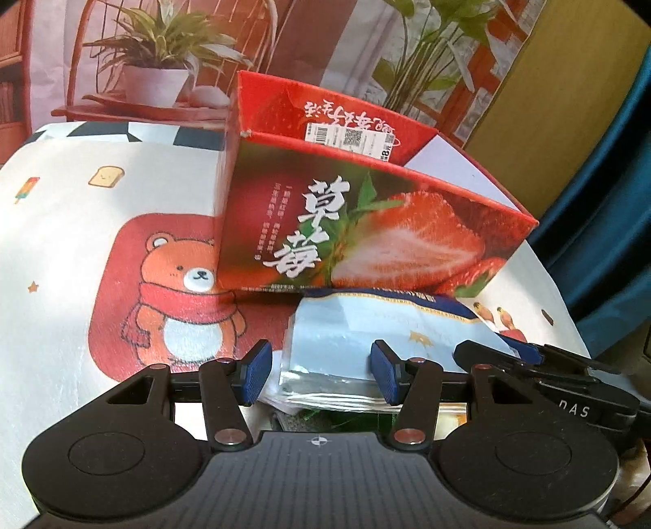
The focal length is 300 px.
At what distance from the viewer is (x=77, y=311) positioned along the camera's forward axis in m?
0.186

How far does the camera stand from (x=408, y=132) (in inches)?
15.49

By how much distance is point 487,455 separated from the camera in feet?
0.158

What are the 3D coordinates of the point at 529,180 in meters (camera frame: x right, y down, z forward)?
(0.545, -0.244, 0.626)

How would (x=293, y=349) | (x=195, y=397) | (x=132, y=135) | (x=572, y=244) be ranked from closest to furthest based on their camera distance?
(x=195, y=397), (x=293, y=349), (x=132, y=135), (x=572, y=244)

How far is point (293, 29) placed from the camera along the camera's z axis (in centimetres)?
42.0

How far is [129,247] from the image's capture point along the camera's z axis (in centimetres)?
24.3

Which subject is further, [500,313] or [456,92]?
[456,92]

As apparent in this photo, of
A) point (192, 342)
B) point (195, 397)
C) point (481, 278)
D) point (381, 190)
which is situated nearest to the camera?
point (195, 397)

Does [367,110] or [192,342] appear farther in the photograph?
[367,110]

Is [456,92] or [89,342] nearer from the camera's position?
[89,342]

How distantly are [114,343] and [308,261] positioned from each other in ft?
0.534

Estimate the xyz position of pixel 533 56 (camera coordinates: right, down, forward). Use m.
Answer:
(0.502, -0.512, 0.437)

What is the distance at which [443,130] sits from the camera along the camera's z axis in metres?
0.627

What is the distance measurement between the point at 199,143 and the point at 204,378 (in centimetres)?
40.4

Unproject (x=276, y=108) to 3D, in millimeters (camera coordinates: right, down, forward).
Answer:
(-53, -204, 334)

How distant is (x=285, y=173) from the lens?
0.557 ft

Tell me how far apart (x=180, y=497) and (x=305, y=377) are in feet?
0.363

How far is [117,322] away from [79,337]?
0.036 metres

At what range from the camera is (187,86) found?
18.41 inches

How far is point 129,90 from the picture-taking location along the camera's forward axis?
1.415 feet

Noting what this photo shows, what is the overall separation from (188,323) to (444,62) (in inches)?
26.15

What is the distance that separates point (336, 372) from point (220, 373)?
74mm
